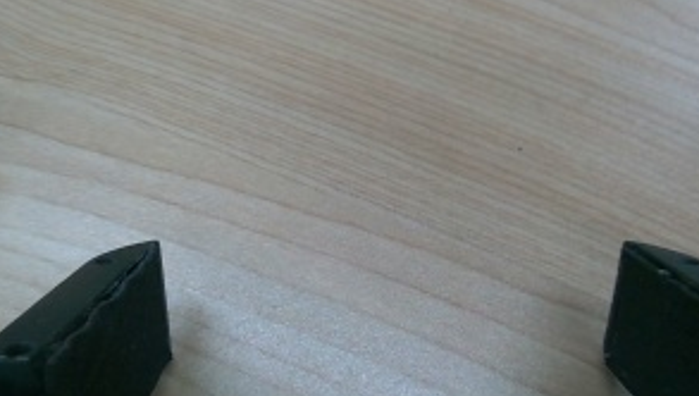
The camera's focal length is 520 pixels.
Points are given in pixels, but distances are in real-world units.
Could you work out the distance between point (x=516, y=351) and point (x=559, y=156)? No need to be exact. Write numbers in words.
five centimetres
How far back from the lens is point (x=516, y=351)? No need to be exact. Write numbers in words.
ten centimetres
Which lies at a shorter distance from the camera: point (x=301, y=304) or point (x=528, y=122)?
point (x=301, y=304)
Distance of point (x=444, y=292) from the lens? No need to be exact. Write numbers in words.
eleven centimetres
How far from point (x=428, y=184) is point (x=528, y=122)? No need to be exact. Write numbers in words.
three centimetres
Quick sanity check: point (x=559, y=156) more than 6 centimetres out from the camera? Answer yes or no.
yes
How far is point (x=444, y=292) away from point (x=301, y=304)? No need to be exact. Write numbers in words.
three centimetres
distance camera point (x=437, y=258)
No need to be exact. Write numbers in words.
eleven centimetres
